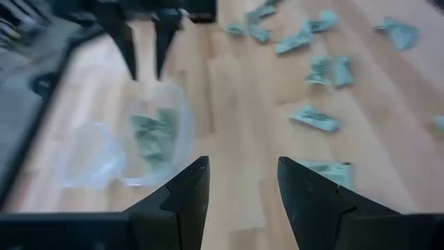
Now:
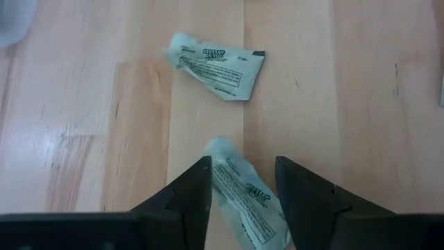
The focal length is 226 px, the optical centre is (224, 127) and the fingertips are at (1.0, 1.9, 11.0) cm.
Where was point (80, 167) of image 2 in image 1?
out of view
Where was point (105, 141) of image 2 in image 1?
[265, 230]
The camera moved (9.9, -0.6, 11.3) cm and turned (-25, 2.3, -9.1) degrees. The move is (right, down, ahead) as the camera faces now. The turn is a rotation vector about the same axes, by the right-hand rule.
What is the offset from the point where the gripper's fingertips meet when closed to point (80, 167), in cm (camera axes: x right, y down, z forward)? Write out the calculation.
In image 1: out of view, so can't triangulate
Depth by eye ≈ 14.3 cm
Right of the camera = (x − centre x) × depth ÷ focal length = (80 − 224) × 14.3 ÷ 226 = -9.1 cm
Down from the camera = (y − centre y) × depth ÷ focal length = (167 − 127) × 14.3 ÷ 226 = 2.5 cm
Offset = (right, down, depth) − fingertips = (-9.1, 2.5, 14.3) − (1.0, 1.9, 11.0) = (-10.1, 0.6, 3.3) cm
Between the fingers? no
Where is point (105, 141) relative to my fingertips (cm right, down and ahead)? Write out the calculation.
In image 1: (265, 230)
Lens distortion: small
Without the rotation = (265, 230) rotated by (25, -2.3, 9.1) degrees = (245, 129)
Disparity in x = 245 − 105 = 140 px
Pixels from centre = 245 − 224 = 21 px
Depth = (focal length × move right − pixels from centre × move ahead) ÷ disparity = (226 × 9.9 − 21 × 11.3) ÷ 140 = (2237.4 − 237.3) ÷ 140 = 2000.1 ÷ 140 = 14.3 cm
Right of the camera = (x − centre x) × depth ÷ focal length = (105 − 224) × 14.3 ÷ 226 = -7.5 cm
Down from the camera = (y − centre y) × depth ÷ focal length = (141 − 127) × 14.3 ÷ 226 = 0.9 cm
Offset = (right, down, depth) − fingertips = (-7.5, 0.9, 14.3) − (1.0, 1.9, 11.0) = (-8.5, -1.0, 3.3) cm
Between the fingers? no
